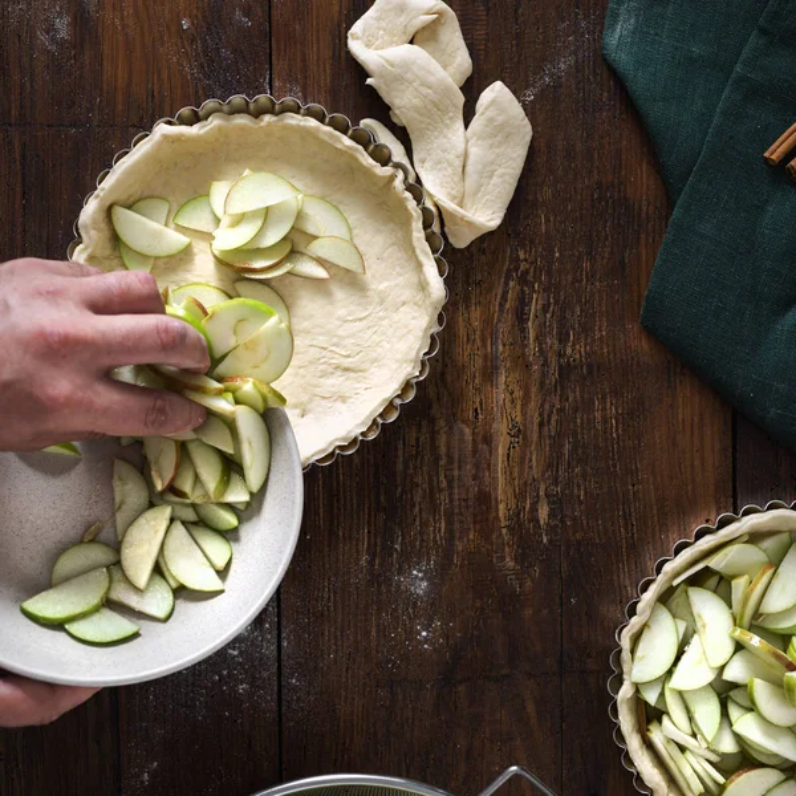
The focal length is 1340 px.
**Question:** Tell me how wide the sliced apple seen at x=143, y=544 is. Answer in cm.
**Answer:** around 2.4 centimeters

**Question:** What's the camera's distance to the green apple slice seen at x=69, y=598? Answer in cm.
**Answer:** around 80.6 centimeters

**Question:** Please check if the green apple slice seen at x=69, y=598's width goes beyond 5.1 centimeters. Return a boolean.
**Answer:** false

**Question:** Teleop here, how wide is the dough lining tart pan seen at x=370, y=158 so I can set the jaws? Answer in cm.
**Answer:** around 23.5 centimeters

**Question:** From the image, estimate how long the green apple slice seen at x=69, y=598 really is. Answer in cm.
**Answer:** around 5.4 centimeters

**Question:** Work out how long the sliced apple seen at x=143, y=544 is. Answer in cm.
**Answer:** around 5.1 centimeters

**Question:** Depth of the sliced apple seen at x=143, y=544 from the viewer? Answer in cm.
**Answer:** around 83.8 centimeters

